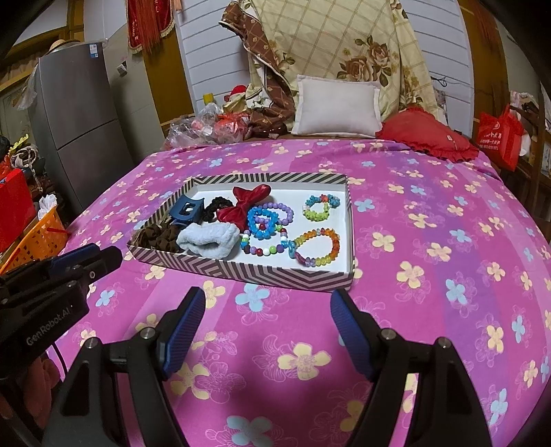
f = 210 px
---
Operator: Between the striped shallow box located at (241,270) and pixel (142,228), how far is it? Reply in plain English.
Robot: Taking depth into account, pixel (142,228) and the striped shallow box located at (241,270) are 21.5 cm apart.
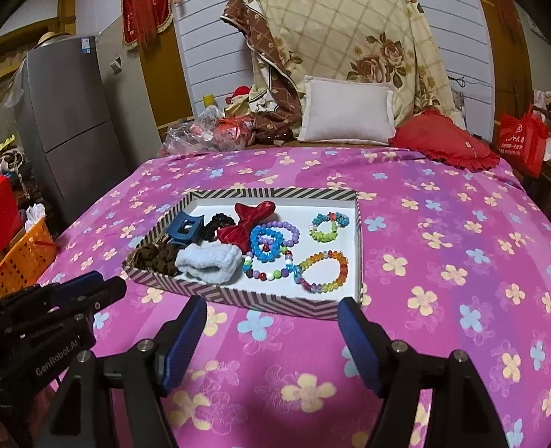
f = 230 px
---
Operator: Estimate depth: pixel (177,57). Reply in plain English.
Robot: Along the camera's viewing axis, pixel (177,57) is 102.3 cm out.
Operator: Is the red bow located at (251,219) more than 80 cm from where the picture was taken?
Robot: No
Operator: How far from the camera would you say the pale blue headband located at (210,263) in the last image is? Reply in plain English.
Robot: The picture puts the pale blue headband located at (210,263) in the last image at a depth of 26.3 cm.
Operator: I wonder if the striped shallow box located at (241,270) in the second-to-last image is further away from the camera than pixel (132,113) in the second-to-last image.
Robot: No
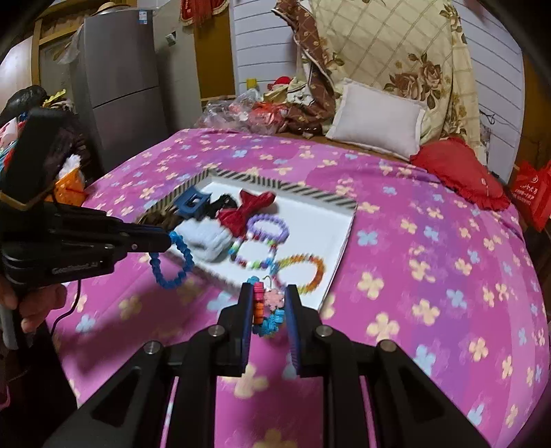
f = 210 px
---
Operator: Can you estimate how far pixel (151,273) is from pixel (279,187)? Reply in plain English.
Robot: Between pixel (279,187) and pixel (151,273), the distance is 27.2 cm.
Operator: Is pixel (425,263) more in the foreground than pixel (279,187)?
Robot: Yes
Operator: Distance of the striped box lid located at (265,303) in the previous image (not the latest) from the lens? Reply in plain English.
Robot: The range from the camera to the striped box lid located at (265,303) in the previous image (not the latest) is 22.5 cm.
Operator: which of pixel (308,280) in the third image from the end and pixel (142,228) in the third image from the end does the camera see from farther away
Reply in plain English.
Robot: Seen from the camera, of pixel (308,280) in the third image from the end and pixel (142,228) in the third image from the end the further one is pixel (142,228) in the third image from the end.
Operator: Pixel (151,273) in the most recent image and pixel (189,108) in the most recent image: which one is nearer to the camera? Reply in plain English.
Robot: Out of pixel (151,273) in the most recent image and pixel (189,108) in the most recent image, closest to the camera is pixel (151,273) in the most recent image.
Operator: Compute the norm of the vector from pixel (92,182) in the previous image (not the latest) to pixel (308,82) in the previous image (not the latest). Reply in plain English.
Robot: The distance from pixel (92,182) in the previous image (not the latest) to pixel (308,82) in the previous image (not the latest) is 135.0 cm.
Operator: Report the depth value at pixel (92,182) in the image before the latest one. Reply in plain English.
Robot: Pixel (92,182) in the image before the latest one has a depth from the camera of 105.7 cm.
